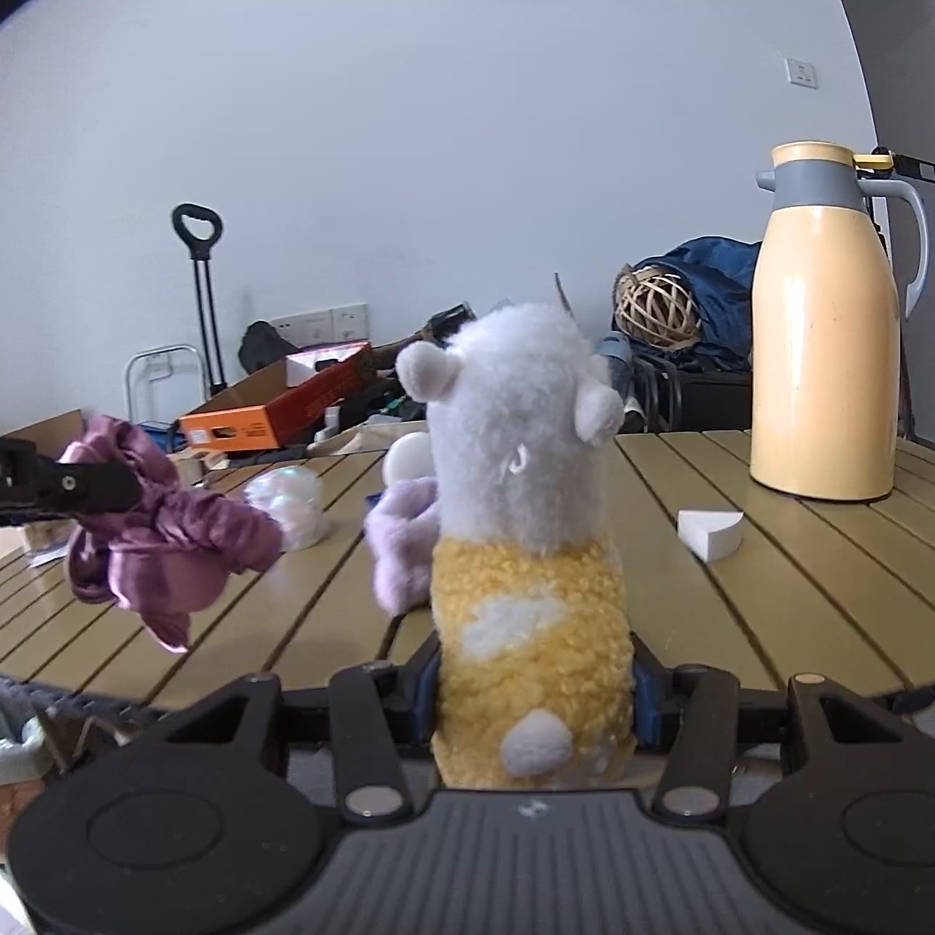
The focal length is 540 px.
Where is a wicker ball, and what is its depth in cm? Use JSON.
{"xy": [656, 309], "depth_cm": 105.0}
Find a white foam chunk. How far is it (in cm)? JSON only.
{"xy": [712, 535], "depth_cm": 32.1}
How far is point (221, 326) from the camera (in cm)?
117.6
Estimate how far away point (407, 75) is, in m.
0.993
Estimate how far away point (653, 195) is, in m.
1.103
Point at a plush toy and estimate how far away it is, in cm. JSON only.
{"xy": [523, 407], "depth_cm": 11.3}
